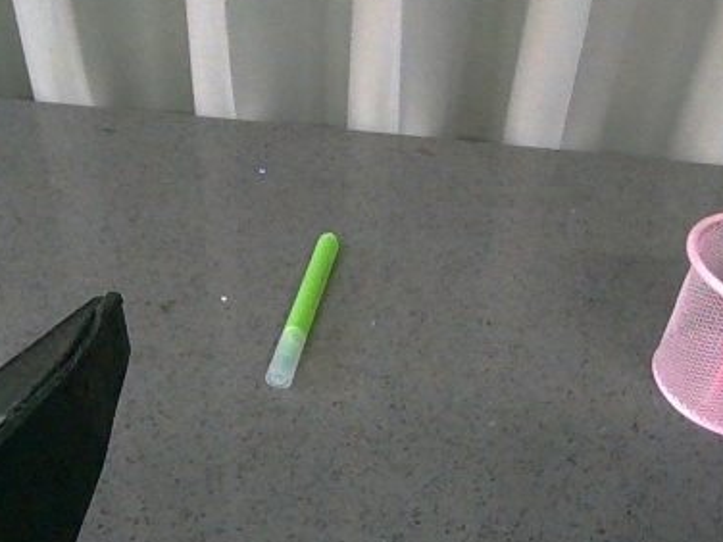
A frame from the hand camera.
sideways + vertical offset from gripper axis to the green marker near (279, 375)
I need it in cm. left 5.5 cm; down 25.8 cm
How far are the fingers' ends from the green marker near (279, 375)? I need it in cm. 36.2 cm
